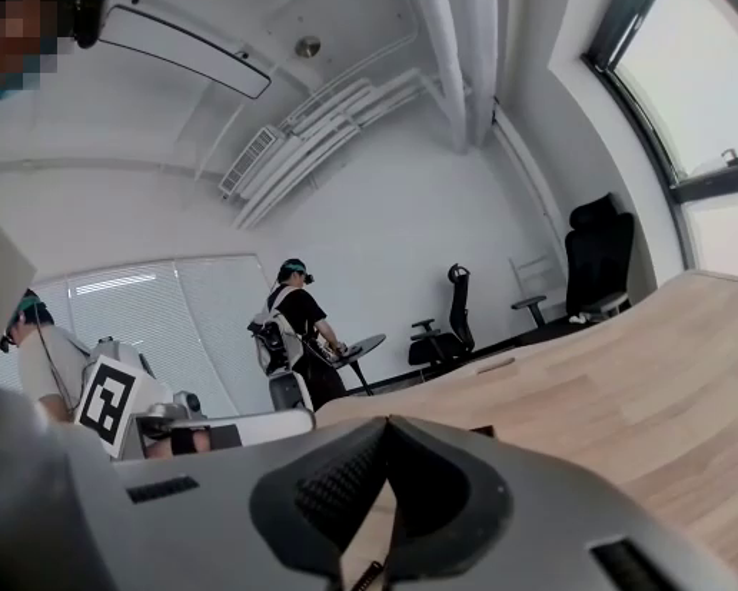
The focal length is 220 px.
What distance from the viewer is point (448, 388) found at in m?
0.515

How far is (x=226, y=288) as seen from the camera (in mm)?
2202

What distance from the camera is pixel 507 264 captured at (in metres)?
1.776

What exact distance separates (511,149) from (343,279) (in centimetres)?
199.5

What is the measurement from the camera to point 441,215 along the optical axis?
6.492 ft

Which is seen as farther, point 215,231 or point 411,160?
point 215,231

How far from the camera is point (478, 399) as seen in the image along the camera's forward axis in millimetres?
403

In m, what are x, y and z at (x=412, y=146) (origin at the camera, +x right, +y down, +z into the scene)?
(0.425, -1.553, 1.999)

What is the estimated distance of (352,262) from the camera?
7.727ft

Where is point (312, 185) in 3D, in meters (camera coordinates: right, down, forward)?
(-0.698, -1.346, 2.496)

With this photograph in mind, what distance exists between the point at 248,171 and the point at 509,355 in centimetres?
258.4

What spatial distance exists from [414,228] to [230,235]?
2.184 m

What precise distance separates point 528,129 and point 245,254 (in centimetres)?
315.9

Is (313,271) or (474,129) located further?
(313,271)

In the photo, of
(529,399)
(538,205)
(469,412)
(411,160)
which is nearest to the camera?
(529,399)

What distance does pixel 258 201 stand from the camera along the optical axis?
2298mm

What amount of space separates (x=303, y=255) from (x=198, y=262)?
118.9 cm

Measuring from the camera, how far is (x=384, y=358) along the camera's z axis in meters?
2.302

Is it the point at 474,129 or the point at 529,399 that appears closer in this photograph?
the point at 529,399

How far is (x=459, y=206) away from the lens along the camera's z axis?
6.220 ft

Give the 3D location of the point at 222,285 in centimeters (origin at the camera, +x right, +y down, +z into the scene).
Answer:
(-161.1, -12.8, 216.8)

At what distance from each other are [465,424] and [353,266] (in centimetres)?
210.5

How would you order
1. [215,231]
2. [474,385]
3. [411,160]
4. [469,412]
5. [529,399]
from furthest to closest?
[215,231] → [411,160] → [474,385] → [469,412] → [529,399]
